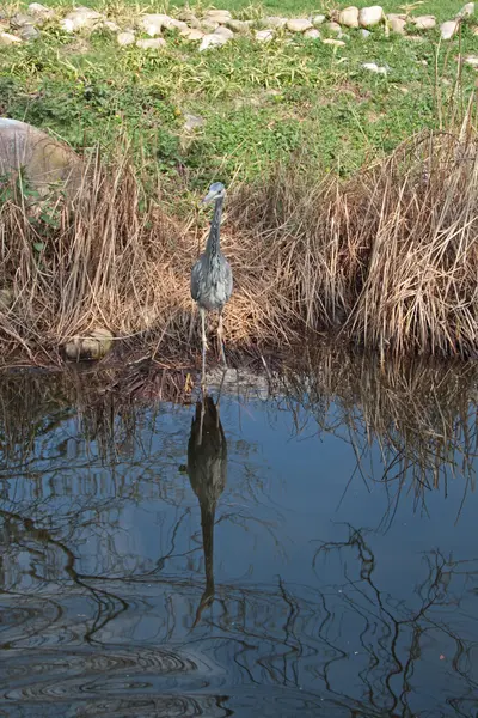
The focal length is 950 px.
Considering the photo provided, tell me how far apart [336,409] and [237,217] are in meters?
2.69

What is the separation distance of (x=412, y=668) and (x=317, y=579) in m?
0.75

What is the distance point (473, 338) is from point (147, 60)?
644cm

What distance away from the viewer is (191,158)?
9.65 metres

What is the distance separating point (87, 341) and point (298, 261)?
1.95m

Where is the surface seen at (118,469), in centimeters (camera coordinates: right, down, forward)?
(-74, 68, 587)

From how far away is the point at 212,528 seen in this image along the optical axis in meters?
5.29

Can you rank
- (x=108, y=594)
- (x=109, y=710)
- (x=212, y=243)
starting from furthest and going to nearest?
(x=212, y=243) > (x=108, y=594) > (x=109, y=710)

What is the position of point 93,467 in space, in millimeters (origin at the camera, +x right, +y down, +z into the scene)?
(-894, 666, 5871)

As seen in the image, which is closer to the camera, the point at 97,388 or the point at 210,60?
the point at 97,388

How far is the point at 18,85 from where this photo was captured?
1049cm

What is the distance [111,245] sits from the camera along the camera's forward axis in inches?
296

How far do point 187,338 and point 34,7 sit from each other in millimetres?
7871

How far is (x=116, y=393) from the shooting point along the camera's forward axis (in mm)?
6875

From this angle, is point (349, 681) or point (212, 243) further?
point (212, 243)

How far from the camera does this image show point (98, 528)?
5219 millimetres

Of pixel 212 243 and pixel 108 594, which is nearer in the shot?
pixel 108 594

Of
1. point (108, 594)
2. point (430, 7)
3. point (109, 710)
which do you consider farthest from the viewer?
point (430, 7)

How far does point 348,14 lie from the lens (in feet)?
44.8

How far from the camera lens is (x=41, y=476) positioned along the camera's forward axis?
5.73 meters

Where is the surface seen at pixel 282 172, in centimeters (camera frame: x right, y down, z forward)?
(39, -167, 858)

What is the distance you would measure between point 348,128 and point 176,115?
6.38 ft

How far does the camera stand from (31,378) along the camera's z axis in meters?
6.98
